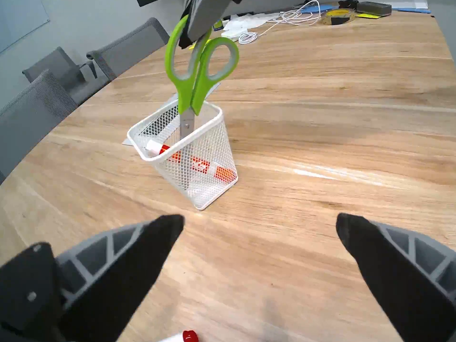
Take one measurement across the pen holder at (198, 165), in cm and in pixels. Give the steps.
Real size ≈ 13.7 cm
Edges: (160, 108), (227, 189)
Size in pixels = √((227 - 160)² + (189 - 108)²) = 105 px
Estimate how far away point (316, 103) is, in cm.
41.3
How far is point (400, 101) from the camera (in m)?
0.364
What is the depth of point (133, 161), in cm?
42.0
